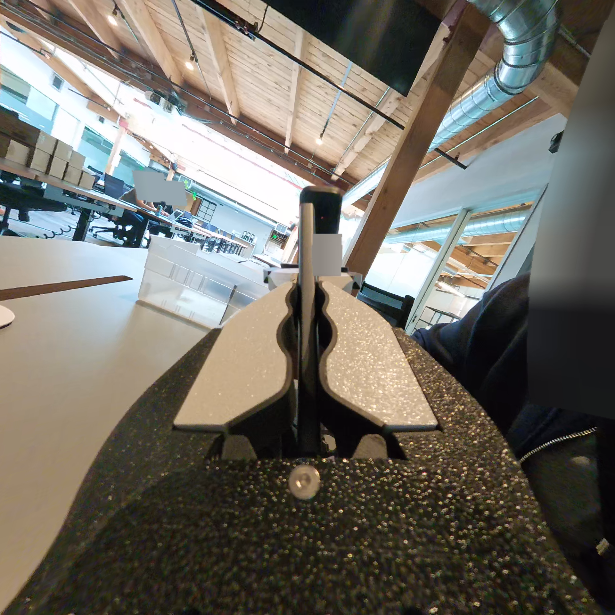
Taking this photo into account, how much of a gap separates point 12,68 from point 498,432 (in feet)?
27.878

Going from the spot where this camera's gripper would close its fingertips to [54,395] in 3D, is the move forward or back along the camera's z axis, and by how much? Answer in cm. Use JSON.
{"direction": "forward", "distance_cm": 3.6}

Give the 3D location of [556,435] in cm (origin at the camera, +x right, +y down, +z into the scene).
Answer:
(27.1, 13.9, 28.1)

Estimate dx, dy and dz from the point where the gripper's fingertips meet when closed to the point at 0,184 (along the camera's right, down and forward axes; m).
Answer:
(-1.987, -0.782, 1.527)

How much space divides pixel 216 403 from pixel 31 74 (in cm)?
839.8

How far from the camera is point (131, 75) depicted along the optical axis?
479.7 centimetres

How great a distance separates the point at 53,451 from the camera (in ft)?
0.474

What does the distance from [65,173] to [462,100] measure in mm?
3267

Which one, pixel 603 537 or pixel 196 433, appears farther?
pixel 603 537

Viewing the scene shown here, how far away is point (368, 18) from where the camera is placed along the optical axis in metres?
1.761

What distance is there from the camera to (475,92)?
1970 millimetres

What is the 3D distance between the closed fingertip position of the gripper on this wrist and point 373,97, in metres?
4.571

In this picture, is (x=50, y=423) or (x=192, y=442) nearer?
(x=192, y=442)

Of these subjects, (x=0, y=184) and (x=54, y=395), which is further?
(x=0, y=184)

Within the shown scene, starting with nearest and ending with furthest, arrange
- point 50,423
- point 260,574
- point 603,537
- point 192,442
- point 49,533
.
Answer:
point 260,574 < point 192,442 < point 49,533 < point 50,423 < point 603,537

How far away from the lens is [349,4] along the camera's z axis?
1730 millimetres

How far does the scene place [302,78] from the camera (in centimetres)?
379.1

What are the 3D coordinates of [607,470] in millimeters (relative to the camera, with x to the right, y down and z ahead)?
(281, 152, 241)

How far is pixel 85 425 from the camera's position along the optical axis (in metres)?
0.168

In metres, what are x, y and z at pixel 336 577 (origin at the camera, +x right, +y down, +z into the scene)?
(0.004, 0.040, 0.038)

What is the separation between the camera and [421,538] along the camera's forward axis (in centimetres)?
4.2

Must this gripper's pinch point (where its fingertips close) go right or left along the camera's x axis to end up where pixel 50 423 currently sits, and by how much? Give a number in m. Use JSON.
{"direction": "left", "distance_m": 0.158}

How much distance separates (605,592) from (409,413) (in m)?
0.346

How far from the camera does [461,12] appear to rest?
1.703m

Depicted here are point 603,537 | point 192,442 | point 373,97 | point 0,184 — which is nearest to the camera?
point 192,442

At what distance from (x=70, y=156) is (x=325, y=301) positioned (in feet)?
9.823

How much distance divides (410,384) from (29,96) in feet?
27.002
